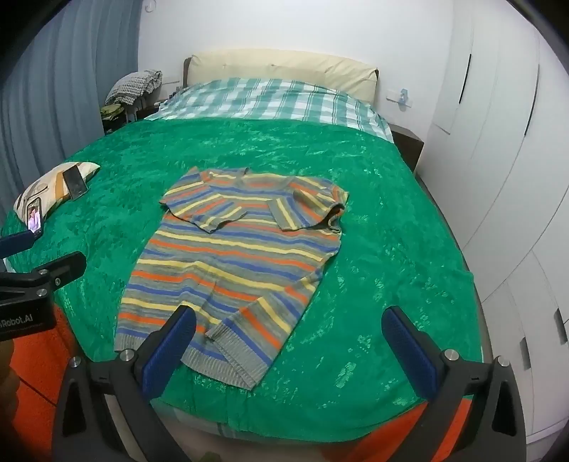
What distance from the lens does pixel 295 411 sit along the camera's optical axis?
21.7 centimetres

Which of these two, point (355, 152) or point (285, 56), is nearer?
point (355, 152)

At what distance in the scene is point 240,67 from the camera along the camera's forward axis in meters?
1.337

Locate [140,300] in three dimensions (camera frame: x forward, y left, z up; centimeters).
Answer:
(28.8, 23.6, -9.1)

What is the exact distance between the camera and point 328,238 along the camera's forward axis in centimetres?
42.7

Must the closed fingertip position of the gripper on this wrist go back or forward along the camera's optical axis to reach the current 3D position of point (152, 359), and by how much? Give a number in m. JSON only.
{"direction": "back", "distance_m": 0.064}

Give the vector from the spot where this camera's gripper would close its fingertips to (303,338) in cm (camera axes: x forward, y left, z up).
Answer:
(15.7, -2.2, -9.6)

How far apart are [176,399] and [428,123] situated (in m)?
2.319

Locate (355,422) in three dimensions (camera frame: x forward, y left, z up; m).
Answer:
(0.208, -0.091, -0.235)

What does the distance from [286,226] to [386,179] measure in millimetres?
419

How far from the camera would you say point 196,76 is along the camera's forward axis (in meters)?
1.416

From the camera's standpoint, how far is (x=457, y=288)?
1.174 ft

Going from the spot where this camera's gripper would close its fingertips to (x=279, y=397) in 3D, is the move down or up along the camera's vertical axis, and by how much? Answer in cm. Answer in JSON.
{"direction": "down", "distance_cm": 15.7}

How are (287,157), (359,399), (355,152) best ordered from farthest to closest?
1. (355,152)
2. (287,157)
3. (359,399)

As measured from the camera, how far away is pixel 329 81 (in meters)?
1.329

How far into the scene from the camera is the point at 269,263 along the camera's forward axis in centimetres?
36.9

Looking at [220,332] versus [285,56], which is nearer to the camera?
[220,332]

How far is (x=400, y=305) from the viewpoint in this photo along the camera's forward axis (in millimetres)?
331

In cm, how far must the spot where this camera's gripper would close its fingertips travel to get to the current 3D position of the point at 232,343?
18.4

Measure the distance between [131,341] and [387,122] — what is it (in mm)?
2144

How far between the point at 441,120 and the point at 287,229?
1.867 m

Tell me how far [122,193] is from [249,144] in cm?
47.8

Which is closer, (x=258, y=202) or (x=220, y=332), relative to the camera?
(x=220, y=332)

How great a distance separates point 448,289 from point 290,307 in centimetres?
32.8

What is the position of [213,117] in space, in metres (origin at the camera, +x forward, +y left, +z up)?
(1.054, 0.417, 0.722)

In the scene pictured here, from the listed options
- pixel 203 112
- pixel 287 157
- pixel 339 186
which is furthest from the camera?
pixel 203 112

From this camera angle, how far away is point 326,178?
0.592 m
